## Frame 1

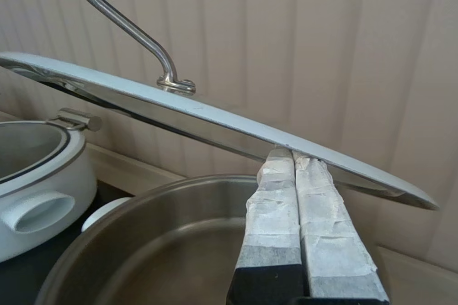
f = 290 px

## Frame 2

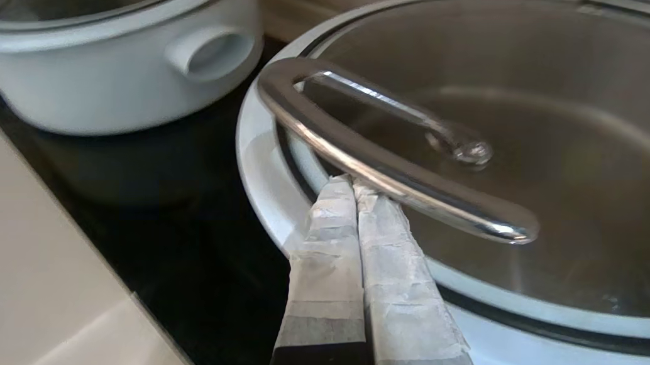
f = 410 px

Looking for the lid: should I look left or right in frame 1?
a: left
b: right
a
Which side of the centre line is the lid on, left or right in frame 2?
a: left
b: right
b
